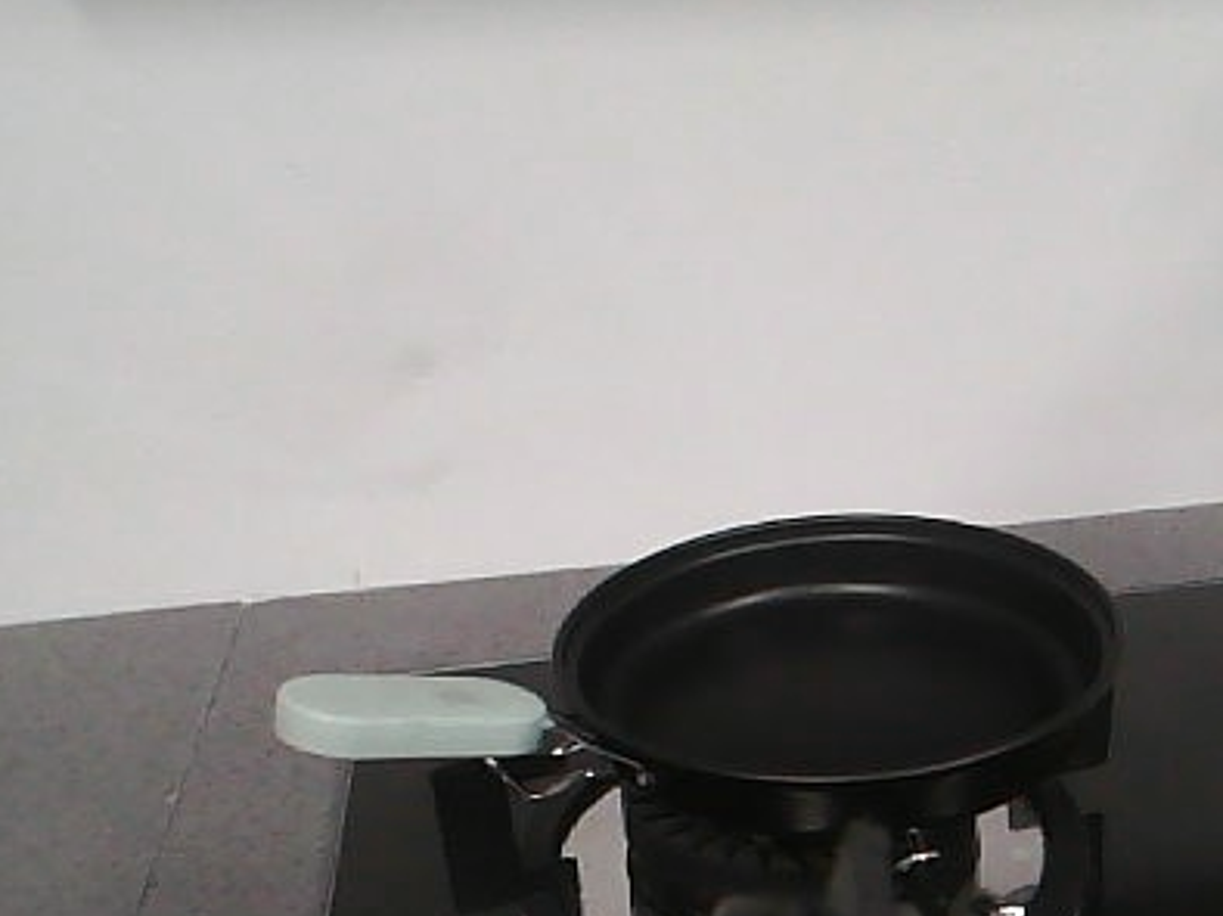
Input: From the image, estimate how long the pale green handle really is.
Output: ~2.6 inches
